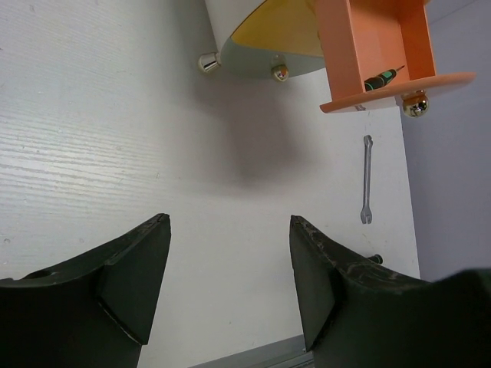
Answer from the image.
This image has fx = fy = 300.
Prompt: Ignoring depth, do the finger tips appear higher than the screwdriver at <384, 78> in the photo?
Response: no

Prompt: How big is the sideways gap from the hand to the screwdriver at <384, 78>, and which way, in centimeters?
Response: 14.3 centimeters to the right

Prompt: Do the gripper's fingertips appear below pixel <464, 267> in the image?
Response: no

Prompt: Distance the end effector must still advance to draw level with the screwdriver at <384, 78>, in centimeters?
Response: roughly 18.2 centimeters

